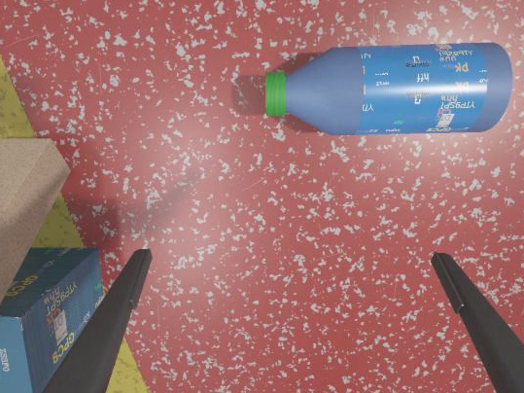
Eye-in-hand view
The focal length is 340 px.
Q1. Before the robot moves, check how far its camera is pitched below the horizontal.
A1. 74 degrees

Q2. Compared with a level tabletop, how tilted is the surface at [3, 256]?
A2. 90 degrees

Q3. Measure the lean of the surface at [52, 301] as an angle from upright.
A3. 0 degrees

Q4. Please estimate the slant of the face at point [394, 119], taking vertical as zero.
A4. 53 degrees

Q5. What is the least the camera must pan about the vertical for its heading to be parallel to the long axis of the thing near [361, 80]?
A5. 85 degrees

